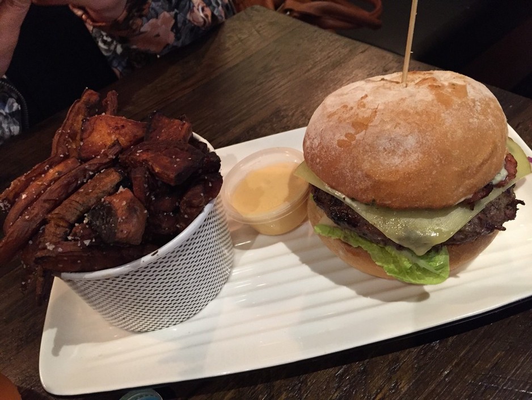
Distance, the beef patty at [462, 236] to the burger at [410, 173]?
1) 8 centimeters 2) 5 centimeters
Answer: 2
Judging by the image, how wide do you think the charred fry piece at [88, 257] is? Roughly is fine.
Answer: 1 centimeter
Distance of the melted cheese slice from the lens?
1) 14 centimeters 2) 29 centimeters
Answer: 2
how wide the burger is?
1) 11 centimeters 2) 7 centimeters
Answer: 1
